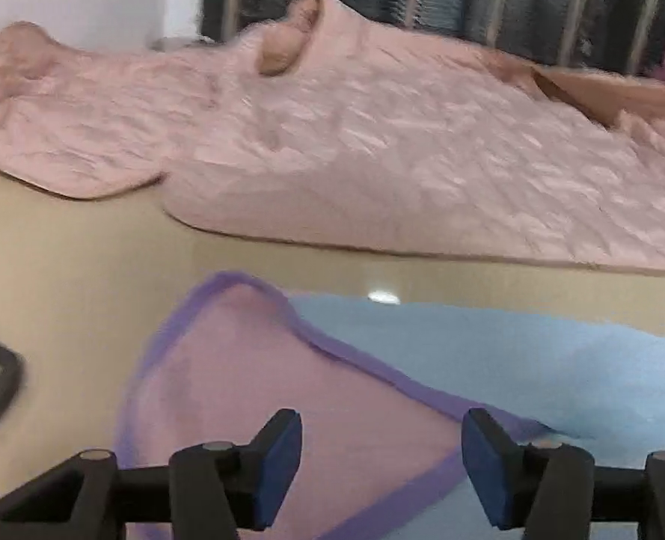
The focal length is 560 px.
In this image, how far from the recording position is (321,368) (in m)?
0.237

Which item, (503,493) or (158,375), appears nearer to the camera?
(503,493)

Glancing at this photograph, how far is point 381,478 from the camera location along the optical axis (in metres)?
0.191

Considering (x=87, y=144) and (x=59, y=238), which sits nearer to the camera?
(x=59, y=238)

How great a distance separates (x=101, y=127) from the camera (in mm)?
430

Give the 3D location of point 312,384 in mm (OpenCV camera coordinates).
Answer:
(-9, 47, 229)

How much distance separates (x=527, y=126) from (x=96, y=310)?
1.648 feet

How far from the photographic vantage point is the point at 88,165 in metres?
0.369

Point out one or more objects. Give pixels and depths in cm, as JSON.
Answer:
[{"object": "light blue garment", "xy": [571, 374], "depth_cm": 23.6}, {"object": "beige table", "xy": [33, 254], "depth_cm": 28.6}, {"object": "pink quilted jacket", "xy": [422, 149], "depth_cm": 46.3}]

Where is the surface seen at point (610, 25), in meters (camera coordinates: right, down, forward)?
(0.482, -0.438, 0.834)

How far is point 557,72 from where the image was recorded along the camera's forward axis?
0.698 meters

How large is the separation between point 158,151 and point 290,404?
245 mm

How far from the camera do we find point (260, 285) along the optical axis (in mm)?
276

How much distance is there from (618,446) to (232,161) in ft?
0.980

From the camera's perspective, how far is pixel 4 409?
0.191 meters

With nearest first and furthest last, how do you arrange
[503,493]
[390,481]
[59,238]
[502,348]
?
[503,493] → [390,481] → [502,348] → [59,238]

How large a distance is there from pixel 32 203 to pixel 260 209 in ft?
0.518

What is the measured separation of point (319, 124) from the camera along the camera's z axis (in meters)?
0.477
